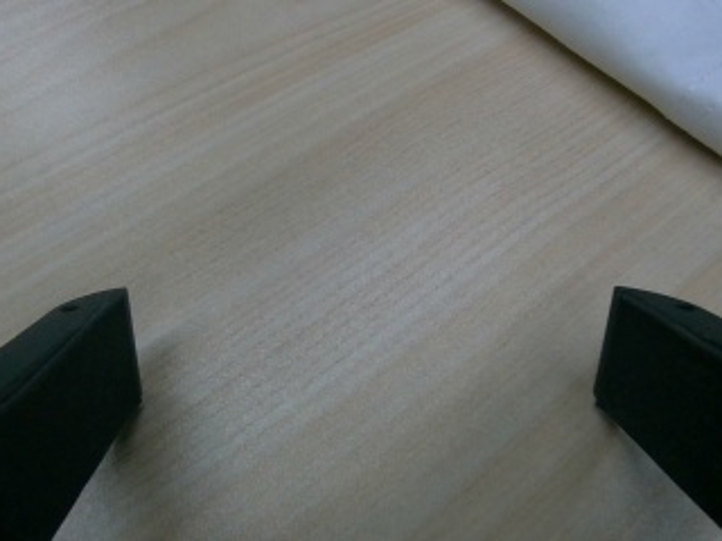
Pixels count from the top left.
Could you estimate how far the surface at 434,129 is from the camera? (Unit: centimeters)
13.4cm
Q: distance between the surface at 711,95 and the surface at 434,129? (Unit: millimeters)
73mm
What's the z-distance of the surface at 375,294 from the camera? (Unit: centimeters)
10.9cm
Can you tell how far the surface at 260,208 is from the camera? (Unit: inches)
4.7in
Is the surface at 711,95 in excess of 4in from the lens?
Yes
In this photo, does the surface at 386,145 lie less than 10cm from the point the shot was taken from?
No
